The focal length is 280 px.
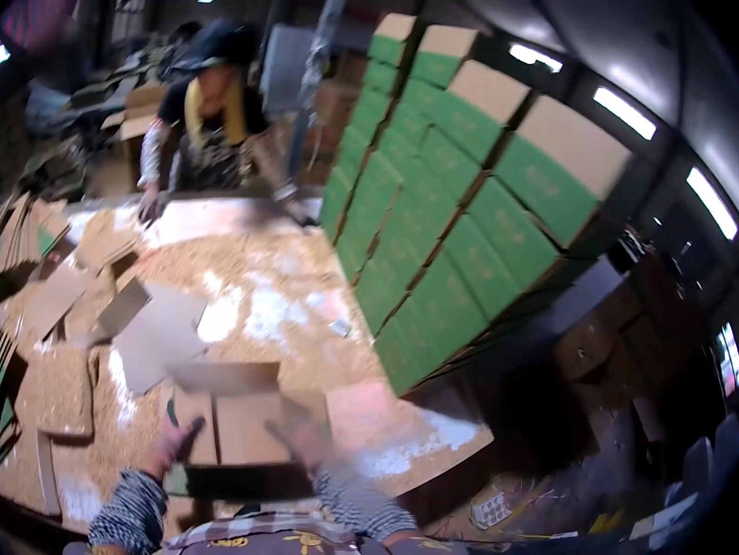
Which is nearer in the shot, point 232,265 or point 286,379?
point 286,379

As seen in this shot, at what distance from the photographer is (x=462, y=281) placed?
0.519m

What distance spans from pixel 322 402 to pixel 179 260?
635 millimetres

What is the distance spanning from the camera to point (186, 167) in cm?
94.3

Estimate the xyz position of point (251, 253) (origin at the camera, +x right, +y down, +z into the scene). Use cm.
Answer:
(-40.4, -8.2, 91.1)

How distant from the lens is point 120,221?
2.419 feet

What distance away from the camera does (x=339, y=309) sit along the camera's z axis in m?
0.895

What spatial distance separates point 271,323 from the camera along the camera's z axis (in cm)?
78.6

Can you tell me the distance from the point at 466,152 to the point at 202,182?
1.054 m

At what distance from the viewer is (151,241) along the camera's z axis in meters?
0.771

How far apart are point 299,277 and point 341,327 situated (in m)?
0.226

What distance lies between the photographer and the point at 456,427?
29.47 inches

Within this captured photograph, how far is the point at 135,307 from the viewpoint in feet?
1.913

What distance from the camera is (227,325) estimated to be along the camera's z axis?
0.717m

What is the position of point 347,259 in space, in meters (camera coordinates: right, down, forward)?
(-0.076, -0.062, 0.973)

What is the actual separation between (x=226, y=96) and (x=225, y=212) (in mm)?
456

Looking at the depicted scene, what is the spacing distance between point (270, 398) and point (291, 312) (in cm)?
33.3

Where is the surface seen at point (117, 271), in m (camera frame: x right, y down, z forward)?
(-0.787, -0.019, 0.628)

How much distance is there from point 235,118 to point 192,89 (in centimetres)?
20.5

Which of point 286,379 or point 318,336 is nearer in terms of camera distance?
point 286,379

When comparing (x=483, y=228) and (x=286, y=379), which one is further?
(x=286, y=379)
